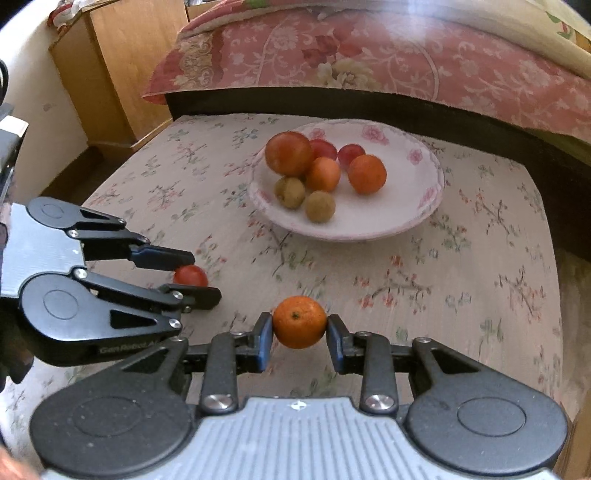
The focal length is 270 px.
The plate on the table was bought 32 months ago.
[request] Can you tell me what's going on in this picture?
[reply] Two black and grey grippers each hold a round fruit over a table with a floral cloth, where a plate of assorted fruit sits near a bed with a pink patterned cover.
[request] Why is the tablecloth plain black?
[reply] The tablecloth isn't plain black; it's a pale cloth with a floral print.
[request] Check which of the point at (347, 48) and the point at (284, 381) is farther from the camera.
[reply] The point at (347, 48), by depth.
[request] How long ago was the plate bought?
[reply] The plate was bought 32 months ago.
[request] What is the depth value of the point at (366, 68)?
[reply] The point at (366, 68) sits about 27.7 centimeters away.
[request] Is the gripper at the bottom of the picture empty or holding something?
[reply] Holding something
